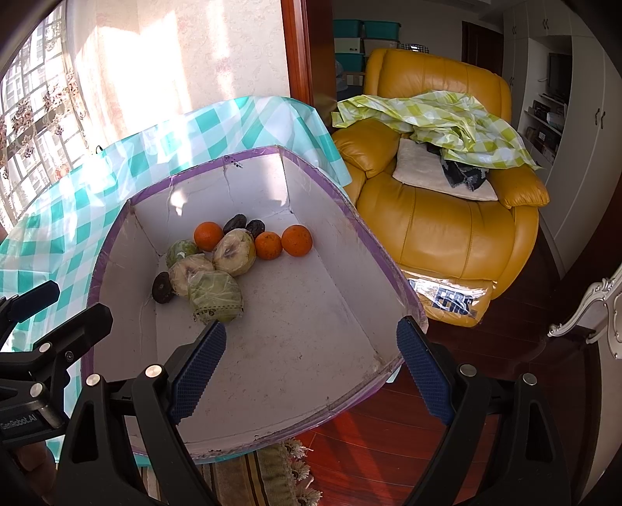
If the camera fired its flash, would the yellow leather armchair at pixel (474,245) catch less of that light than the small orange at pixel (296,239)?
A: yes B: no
A
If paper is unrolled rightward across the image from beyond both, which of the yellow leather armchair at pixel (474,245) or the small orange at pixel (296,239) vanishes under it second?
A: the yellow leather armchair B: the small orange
A
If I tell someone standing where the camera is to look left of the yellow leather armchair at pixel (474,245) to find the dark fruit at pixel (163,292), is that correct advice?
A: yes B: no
A
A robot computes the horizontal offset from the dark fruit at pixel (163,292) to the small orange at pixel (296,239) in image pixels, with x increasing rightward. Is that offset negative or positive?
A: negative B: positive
B
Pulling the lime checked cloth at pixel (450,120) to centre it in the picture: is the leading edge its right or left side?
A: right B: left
B
